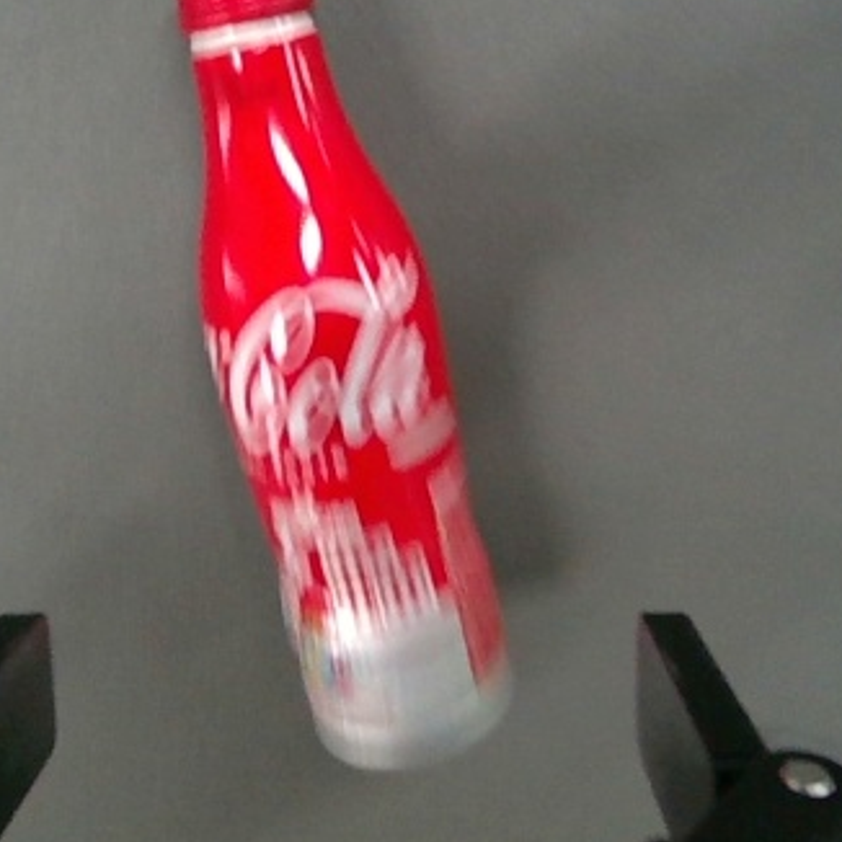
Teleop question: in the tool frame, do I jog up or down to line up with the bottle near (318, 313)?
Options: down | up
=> up
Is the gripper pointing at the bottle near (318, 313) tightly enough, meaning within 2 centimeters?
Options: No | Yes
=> No
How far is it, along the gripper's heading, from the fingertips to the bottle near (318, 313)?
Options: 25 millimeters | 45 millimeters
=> 45 millimeters
